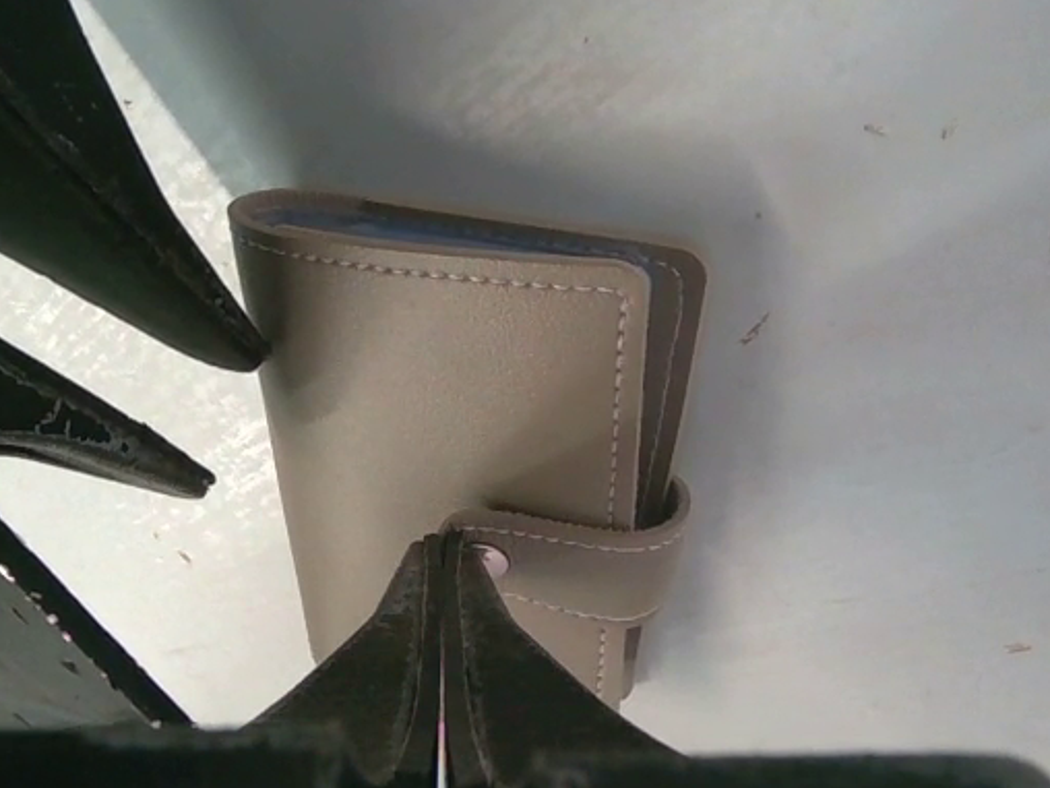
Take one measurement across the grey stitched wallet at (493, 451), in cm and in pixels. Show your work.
Actual span ≈ 7.2 cm
Endpoints: (269, 418), (672, 478)
Apparent span = √((672 − 269)² + (478 − 418)²) = 407 px
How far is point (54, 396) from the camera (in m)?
0.110
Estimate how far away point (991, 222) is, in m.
0.119
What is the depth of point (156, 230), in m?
0.121
